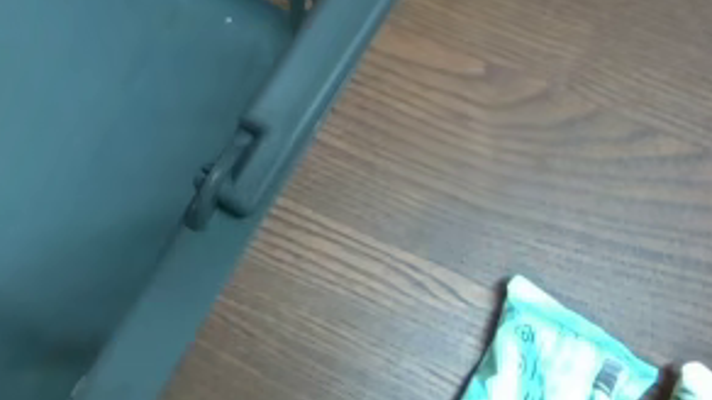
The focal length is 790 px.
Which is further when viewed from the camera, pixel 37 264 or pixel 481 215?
pixel 481 215

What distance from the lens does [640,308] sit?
0.46m

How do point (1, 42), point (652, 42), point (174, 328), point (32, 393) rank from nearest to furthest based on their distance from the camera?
point (174, 328)
point (32, 393)
point (1, 42)
point (652, 42)

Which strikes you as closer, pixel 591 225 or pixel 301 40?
pixel 301 40

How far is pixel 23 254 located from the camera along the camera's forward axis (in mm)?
427

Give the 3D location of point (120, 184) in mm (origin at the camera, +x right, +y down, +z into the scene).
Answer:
(-135, -9, 439)

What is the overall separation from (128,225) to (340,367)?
143 millimetres

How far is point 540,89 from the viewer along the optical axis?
48.3cm

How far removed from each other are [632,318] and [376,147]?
16.8 cm

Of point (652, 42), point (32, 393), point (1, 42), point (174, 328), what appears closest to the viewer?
point (174, 328)

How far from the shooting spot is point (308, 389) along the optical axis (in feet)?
1.45

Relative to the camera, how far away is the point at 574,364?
1.386 ft

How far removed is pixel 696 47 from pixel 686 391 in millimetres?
198

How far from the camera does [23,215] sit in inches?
16.96

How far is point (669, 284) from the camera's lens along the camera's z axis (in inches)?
18.29

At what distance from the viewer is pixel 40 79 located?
0.45 m

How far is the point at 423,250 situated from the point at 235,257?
0.29 m

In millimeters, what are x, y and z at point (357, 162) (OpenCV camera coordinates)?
(-1, -22, 468)

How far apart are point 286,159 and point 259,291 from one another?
277mm

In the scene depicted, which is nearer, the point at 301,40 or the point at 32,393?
the point at 301,40

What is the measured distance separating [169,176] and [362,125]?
117mm

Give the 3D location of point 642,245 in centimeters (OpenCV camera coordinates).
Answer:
(15.6, 2.5, 46.8)

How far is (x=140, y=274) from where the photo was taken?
0.43 metres
